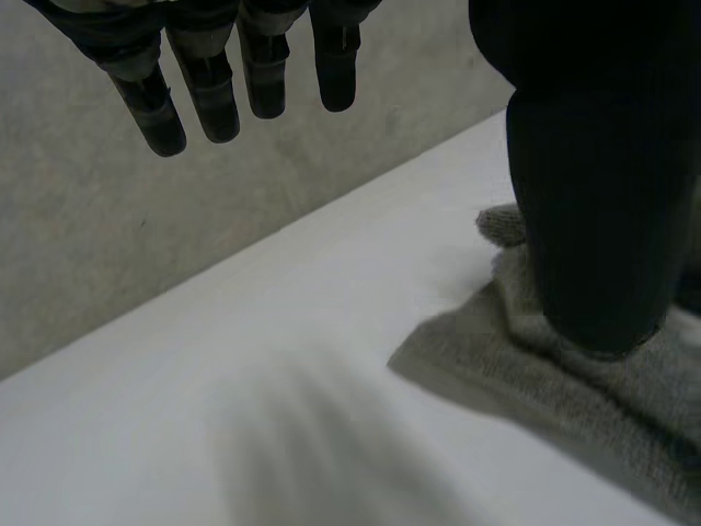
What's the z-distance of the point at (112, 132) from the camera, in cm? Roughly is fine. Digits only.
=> 54
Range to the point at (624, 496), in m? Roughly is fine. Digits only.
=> 0.21
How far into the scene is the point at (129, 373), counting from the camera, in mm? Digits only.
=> 459
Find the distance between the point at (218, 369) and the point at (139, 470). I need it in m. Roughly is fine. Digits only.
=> 0.11
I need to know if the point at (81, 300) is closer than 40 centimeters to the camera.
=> No
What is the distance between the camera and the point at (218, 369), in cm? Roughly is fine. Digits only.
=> 41
